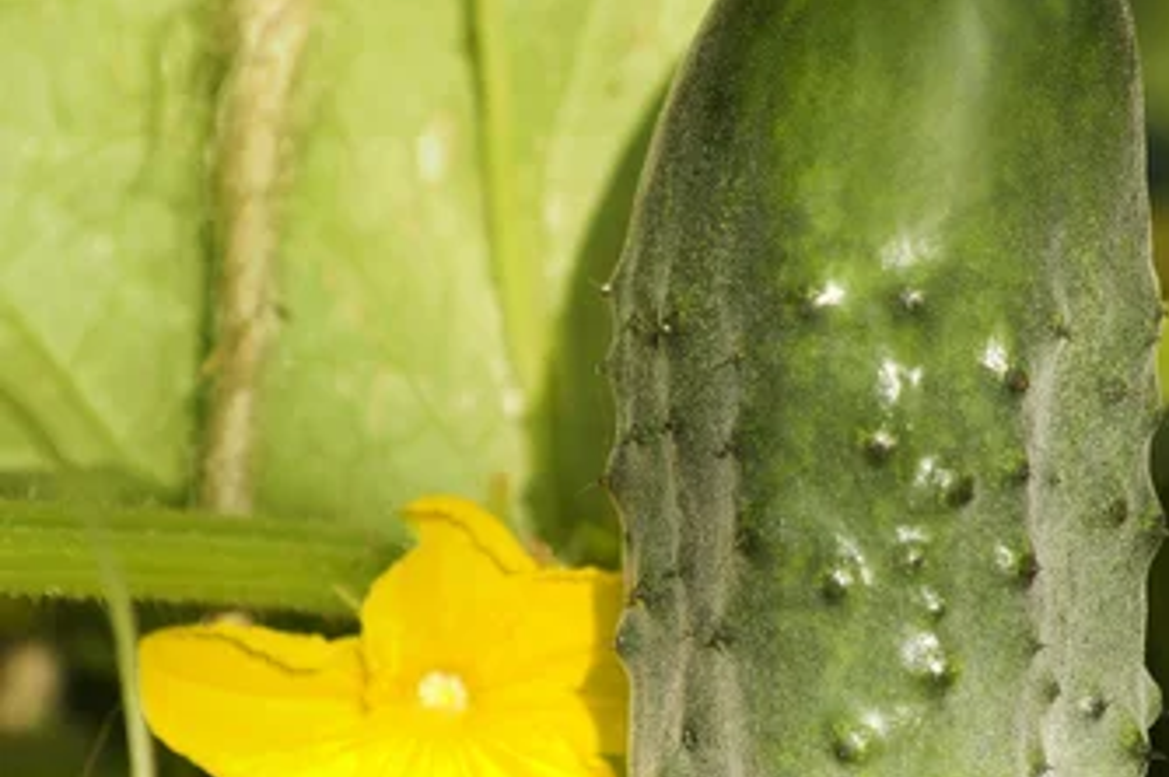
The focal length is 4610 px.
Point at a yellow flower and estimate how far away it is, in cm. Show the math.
Pixel: (421, 754)
Opposite edges: (155, 733), (617, 754)
Size in pixels = √((617 - 155)² + (754 - 733)²) = 462 px
Physical size ≈ 4.1 cm
Depth = focal length × physical size / size in pixels = 4610 × 4.1 / 462 = 40.9 cm
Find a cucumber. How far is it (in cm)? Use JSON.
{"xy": [894, 607], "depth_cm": 36.2}
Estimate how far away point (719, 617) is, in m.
0.366
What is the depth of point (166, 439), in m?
0.466
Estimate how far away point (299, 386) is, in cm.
46.8
